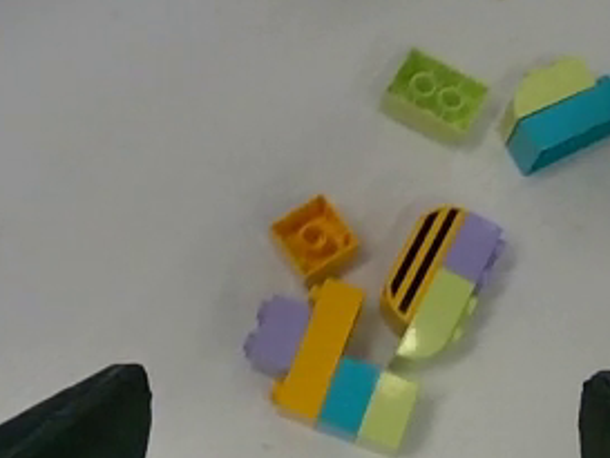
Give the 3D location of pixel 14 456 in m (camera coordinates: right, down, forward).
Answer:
(-0.033, 0.026, 0.103)

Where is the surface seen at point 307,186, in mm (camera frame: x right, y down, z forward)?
(2, -21, 451)

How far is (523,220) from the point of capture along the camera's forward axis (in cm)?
44.5

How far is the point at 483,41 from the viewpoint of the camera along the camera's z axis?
0.482 metres

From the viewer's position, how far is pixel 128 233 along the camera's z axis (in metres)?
0.441

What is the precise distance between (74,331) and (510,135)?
0.237m

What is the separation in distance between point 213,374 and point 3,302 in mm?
106

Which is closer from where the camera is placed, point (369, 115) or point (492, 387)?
point (492, 387)

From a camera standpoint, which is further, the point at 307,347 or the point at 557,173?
the point at 557,173

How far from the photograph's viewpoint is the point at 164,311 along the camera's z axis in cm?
42.7

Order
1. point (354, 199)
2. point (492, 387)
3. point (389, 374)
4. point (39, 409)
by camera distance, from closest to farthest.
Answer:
point (39, 409) < point (389, 374) < point (492, 387) < point (354, 199)

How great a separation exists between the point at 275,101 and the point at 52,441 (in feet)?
1.211

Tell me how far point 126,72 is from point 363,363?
0.666ft

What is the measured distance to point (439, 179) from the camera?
0.452 m

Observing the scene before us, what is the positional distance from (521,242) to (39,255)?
0.239m

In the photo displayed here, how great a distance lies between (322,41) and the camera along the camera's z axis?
0.481m

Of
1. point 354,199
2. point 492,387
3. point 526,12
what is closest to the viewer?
point 492,387

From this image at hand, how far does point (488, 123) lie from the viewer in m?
0.464

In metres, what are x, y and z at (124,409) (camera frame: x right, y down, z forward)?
(-0.028, 0.028, 0.138)

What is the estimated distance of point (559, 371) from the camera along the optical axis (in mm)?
416

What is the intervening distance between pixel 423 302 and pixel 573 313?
86mm

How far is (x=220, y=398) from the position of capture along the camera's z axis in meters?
0.412

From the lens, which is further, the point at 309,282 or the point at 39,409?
the point at 309,282
